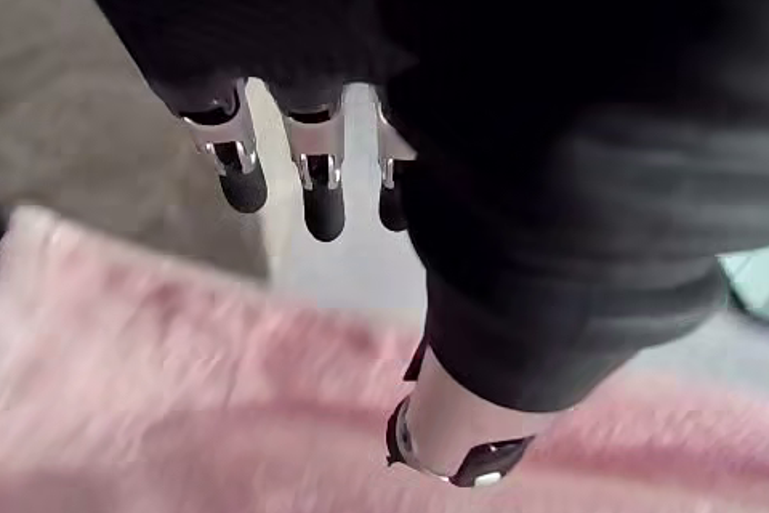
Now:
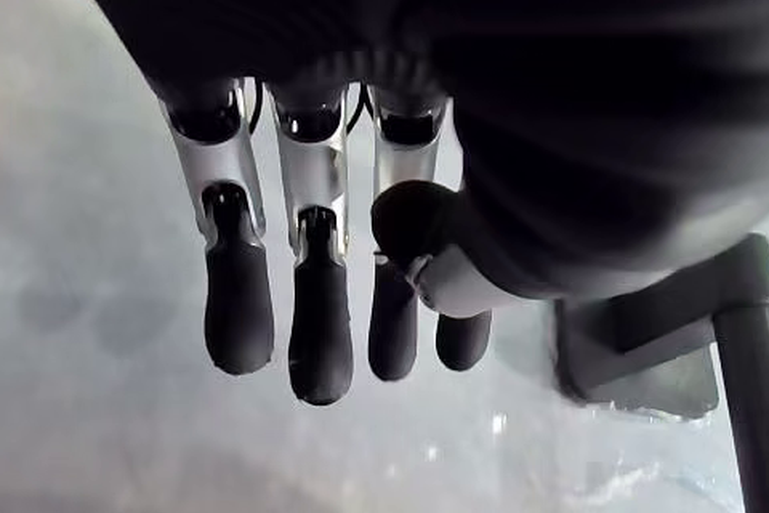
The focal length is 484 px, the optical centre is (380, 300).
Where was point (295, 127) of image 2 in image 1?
on the gripper
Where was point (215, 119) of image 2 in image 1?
on the gripper
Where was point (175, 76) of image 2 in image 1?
on the gripper
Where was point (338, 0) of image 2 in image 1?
on the gripper
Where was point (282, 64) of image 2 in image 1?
on the gripper
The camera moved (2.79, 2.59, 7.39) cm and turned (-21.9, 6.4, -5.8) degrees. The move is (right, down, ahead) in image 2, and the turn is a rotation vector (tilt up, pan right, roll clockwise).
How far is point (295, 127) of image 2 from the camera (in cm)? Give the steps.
Same point in image 1: it moves with the camera, so can't triangulate
Depth ~ 12.1 cm
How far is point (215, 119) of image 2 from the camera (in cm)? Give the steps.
Same point in image 1: it moves with the camera, so can't triangulate
Depth ~ 10.6 cm
